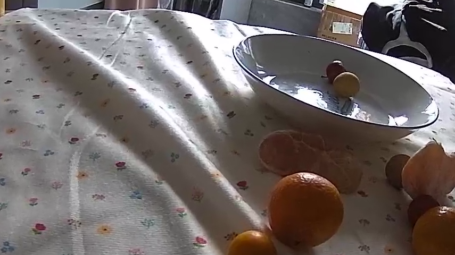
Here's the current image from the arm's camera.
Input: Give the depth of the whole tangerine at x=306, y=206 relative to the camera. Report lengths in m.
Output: approx. 0.202m
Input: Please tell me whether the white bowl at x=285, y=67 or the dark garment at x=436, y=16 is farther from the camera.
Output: the dark garment
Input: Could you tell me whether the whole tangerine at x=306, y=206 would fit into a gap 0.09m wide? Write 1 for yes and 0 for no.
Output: 1
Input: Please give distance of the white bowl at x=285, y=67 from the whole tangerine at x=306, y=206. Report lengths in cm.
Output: approx. 25.2cm
